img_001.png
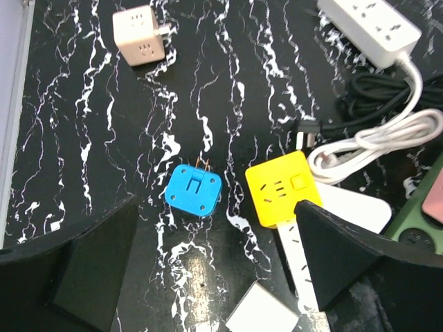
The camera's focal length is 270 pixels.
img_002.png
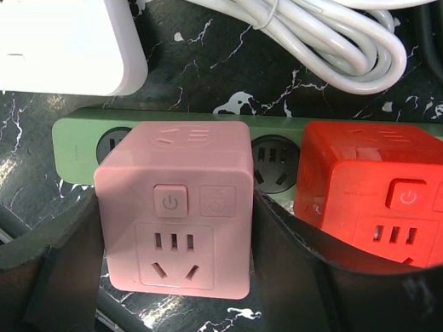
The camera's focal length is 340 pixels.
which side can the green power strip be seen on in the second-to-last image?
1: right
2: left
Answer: 1
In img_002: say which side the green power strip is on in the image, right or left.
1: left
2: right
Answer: 1
